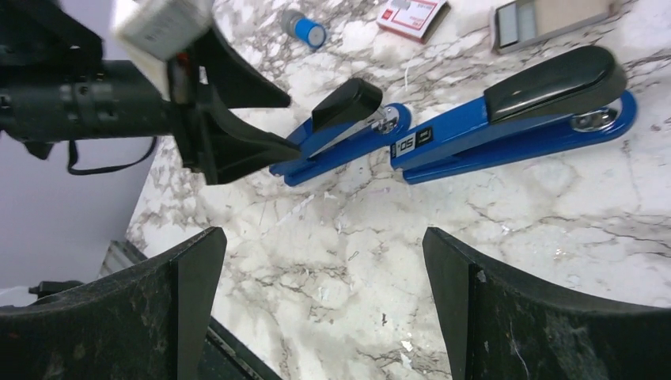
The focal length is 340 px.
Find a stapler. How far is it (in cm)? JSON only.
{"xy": [548, 112], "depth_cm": 18.9}
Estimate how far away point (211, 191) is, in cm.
49.1
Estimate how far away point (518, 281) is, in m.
0.086
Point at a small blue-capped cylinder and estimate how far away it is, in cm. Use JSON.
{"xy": [301, 28], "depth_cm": 41.0}
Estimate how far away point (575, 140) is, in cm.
21.1
